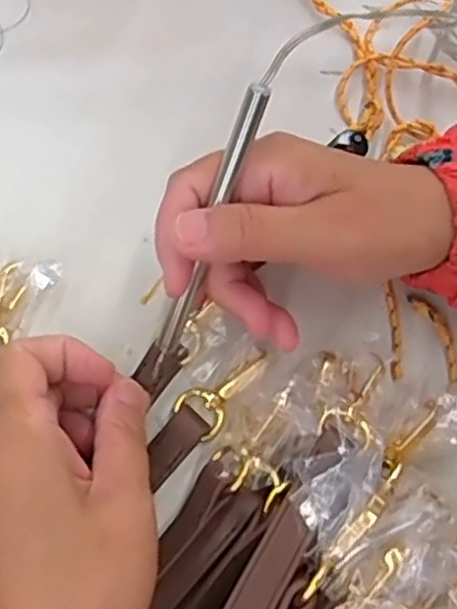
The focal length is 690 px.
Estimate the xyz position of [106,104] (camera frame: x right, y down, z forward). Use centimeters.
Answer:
(-6.8, -11.2, 36.9)

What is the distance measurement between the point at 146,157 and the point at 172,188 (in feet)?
0.316

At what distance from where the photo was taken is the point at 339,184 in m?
0.264

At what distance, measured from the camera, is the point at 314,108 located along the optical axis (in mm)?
369

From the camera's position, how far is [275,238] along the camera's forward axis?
26.2 centimetres

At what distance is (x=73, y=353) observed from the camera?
0.289m

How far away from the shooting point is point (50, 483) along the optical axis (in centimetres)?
24.5

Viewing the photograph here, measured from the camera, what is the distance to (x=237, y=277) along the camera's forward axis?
0.952 feet

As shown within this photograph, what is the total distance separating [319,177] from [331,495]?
120mm

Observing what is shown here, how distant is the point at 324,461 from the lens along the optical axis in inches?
11.16

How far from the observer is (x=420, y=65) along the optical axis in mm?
360

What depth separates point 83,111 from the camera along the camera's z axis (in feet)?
1.205

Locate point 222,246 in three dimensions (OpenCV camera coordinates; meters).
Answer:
(-0.002, -0.023, 0.261)

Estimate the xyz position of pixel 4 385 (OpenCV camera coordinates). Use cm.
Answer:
(-8.2, 2.8, 26.0)
